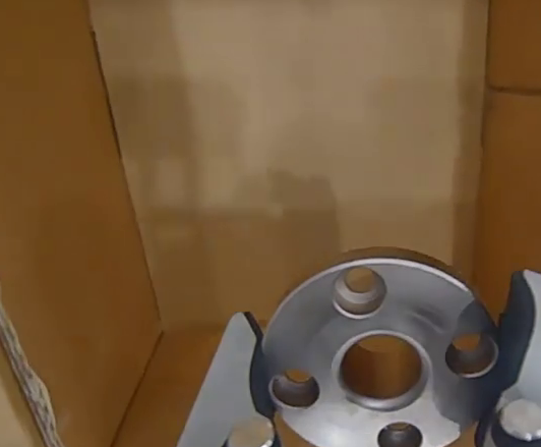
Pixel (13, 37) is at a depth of 0.212 m.
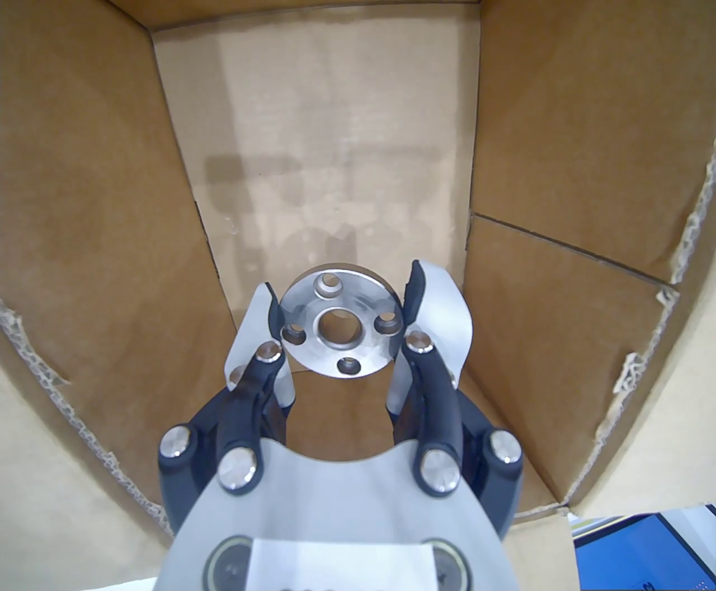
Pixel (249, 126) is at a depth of 0.181 m.
